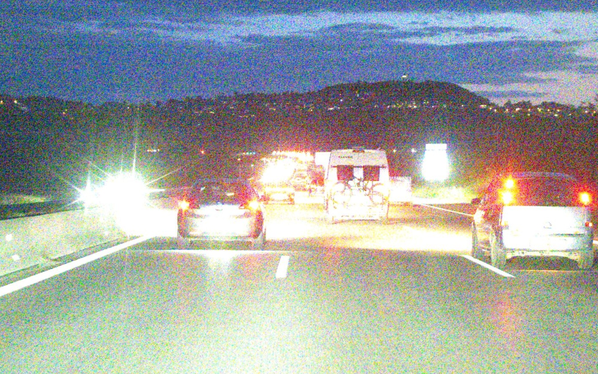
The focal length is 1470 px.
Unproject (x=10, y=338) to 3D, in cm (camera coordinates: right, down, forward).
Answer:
(-267, 139, 1363)

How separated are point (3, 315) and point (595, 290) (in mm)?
8401

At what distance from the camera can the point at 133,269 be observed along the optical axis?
2346cm

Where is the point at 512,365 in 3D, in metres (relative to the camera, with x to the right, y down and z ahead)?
(1.74, 1.44, 11.93)

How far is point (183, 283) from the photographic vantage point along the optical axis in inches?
807

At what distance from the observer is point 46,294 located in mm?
18393

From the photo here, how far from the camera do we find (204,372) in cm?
1145

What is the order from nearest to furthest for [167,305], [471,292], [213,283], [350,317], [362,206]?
[350,317], [167,305], [471,292], [213,283], [362,206]

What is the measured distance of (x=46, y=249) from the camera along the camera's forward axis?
25161 mm

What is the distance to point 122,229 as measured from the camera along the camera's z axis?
34.0 metres

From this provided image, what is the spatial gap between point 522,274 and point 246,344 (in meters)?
10.5

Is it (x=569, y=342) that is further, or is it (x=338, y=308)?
(x=338, y=308)

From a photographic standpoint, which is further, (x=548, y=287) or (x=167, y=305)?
(x=548, y=287)

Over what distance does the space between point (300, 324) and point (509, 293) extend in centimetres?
502

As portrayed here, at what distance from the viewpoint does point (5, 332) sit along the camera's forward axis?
14.0 metres

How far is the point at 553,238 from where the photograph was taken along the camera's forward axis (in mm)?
23182

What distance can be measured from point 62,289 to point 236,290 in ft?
7.56

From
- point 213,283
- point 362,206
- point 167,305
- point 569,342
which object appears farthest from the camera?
point 362,206

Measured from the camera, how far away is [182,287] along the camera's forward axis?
19.6m

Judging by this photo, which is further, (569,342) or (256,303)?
(256,303)

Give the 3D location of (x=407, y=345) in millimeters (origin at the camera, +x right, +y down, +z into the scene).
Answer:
(980, 1431, 13325)

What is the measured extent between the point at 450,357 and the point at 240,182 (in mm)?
17107

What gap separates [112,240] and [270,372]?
21.3 meters
